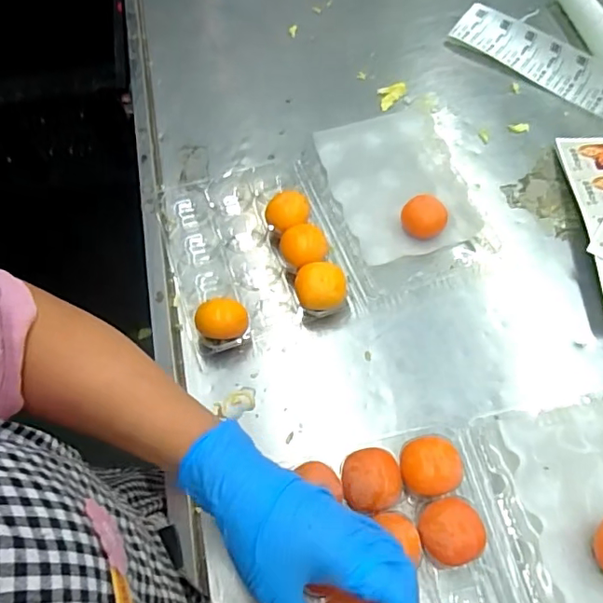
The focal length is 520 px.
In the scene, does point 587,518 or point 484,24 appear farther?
point 484,24

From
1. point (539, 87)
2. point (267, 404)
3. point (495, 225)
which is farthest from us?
point (539, 87)

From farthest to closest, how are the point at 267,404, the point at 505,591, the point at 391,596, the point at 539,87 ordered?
1. the point at 539,87
2. the point at 267,404
3. the point at 505,591
4. the point at 391,596

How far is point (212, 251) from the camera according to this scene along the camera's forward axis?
60.5 cm

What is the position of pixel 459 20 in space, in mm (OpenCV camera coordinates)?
(231, -407, 768)

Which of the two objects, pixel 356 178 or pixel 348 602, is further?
pixel 356 178

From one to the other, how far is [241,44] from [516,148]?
0.440 m

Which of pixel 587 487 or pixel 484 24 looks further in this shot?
pixel 484 24

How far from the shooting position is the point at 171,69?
0.780 metres

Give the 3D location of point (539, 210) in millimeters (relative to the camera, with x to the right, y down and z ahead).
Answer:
(278, -106, 607)

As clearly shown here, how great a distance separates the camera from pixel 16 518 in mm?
207

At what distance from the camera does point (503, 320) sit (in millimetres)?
537

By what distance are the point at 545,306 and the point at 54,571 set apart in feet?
1.638

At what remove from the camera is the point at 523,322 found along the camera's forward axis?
53.4 cm

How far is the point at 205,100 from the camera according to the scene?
0.748 m

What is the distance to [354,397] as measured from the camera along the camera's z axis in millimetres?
507

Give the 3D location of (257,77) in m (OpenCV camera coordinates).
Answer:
(-0.063, -0.324, 0.773)

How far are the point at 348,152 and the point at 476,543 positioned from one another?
0.450 metres

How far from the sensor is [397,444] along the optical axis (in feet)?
1.522

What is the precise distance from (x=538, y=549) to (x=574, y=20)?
28.93 inches

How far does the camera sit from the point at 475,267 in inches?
22.40

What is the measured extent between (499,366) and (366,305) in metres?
0.146

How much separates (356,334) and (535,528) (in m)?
0.237
